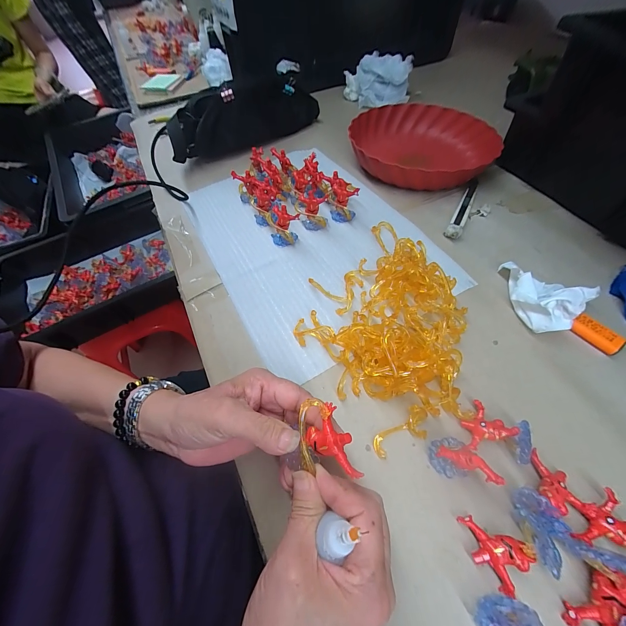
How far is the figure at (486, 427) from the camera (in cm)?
25.2
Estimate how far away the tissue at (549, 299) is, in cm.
32.1
